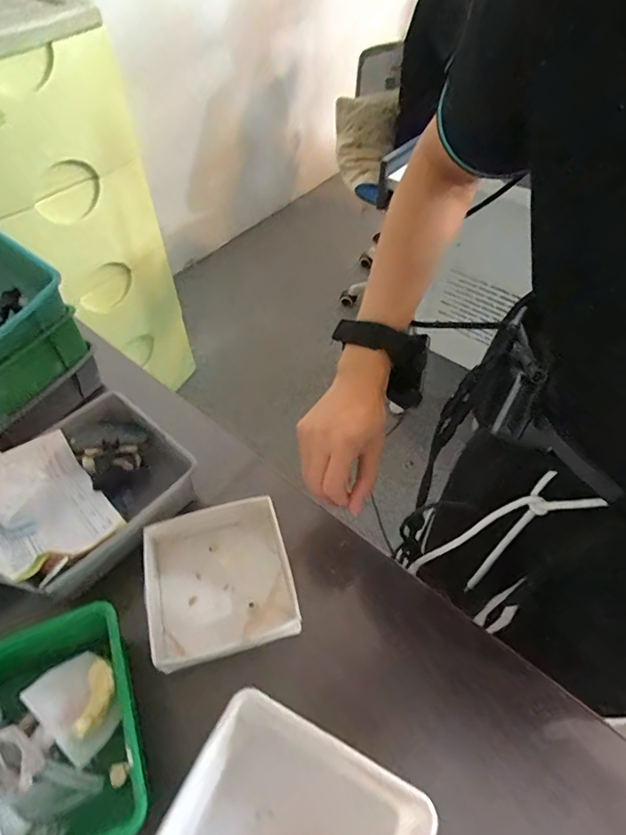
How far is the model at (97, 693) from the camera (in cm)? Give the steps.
Opposite edges: (104, 659), (81, 739)
Real span ≈ 6.5 cm
Span in the image = √((104 − 81)² + (739 − 659)²) = 83 px
Focal length ≈ 470 px
Distance from the camera = focal length × real span ÷ span in the image = 470 × 6.5 ÷ 83 = 36.8 cm
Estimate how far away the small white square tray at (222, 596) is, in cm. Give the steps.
Opposite edges: (144, 603), (289, 561)
Real span ≈ 14.2 cm
Span in the image = √((289 − 144)² + (603 − 561)²) = 151 px
Distance from the camera = focal length × real span ÷ span in the image = 470 × 14.2 ÷ 151 = 44.2 cm
